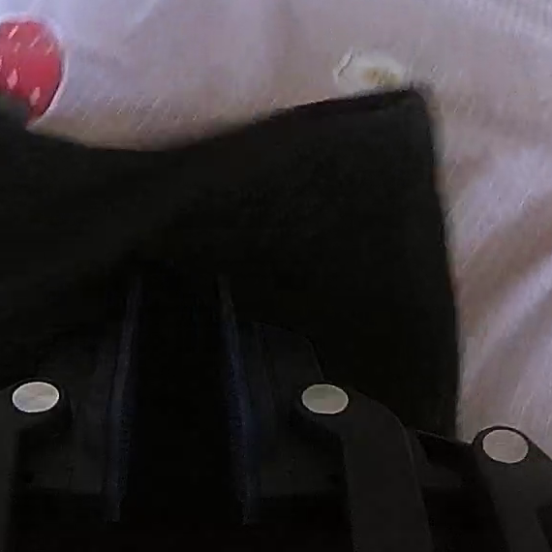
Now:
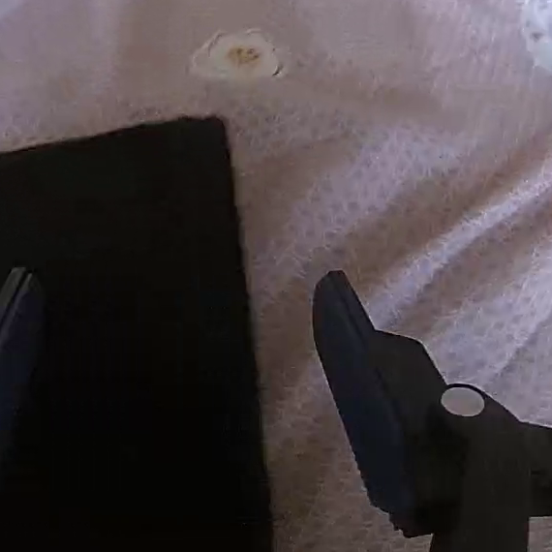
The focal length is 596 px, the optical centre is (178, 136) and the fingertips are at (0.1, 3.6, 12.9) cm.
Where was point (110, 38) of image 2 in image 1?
[252, 48]
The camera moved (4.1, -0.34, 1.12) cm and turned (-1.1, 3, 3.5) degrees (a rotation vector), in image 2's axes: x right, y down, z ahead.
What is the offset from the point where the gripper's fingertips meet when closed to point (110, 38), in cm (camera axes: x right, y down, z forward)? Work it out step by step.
Match in image 1: (252, 48)
Lens distortion: small
Without the rotation = (252, 48) rotated by (1.1, -3, -3.5) degrees = (215, 33)
Shift in x = 215 - 110 = 105 px
Pixels from centre = 215 - 178 = 37 px
Depth = (focal length * move right - pixels from centre * move ahead) / shift = (596 * 4.1 - 37 * 1.12) / 105 = (2443.6 - 41.44) / 105 = 2402.16 / 105 = 22.9 cm
Right of the camera = (x - centre x) * depth / focal length = (110 - 178) * 22.9 / 596 = -2.6 cm
Down from the camera = (y - centre y) * depth / focal length = (38 - 136) * 22.9 / 596 = -3.8 cm
From the fingertips = (right, down, depth) - fingertips = (-2.6, -3.8, 22.9) - (0.1, 3.6, 12.9) = (-2.7, -7.4, 10.0) cm
Between the fingers? no
